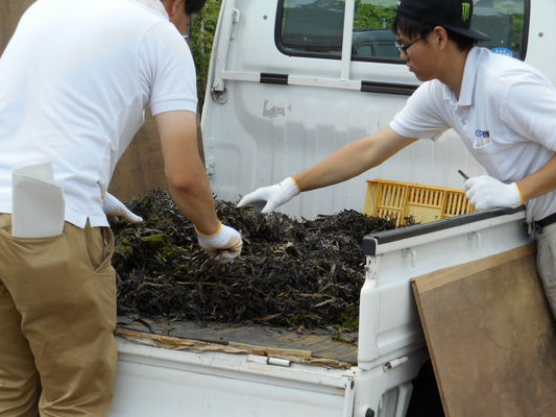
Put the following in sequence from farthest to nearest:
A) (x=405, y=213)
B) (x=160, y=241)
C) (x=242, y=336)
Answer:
(x=405, y=213) → (x=160, y=241) → (x=242, y=336)

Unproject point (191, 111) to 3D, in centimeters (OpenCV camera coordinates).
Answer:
(-27, -31, 293)

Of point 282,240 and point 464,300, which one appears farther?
point 282,240

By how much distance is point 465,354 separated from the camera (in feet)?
9.37

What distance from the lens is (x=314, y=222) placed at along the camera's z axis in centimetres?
460

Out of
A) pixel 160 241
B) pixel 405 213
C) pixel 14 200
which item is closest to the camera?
pixel 14 200

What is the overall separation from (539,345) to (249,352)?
3.73 ft

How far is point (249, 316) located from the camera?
336 centimetres

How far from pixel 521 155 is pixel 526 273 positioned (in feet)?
1.45

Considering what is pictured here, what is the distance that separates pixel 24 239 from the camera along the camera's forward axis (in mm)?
2687

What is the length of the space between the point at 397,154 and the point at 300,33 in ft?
2.79

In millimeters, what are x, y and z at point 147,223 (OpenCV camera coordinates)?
(-564, 65, 4041)

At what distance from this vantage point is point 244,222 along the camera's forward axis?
415 centimetres

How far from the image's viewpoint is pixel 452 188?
4.67 meters

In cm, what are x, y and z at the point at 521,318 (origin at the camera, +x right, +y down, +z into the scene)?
(85, 38, 323)

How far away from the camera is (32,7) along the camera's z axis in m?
2.97

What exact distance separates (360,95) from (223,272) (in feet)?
5.49

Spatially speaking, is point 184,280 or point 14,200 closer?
point 14,200

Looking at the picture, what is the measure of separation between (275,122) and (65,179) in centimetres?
245

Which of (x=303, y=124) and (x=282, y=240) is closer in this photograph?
(x=282, y=240)

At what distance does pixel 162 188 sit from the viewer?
516 cm

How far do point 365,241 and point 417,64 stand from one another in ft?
3.75

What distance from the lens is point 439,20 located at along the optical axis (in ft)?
11.2
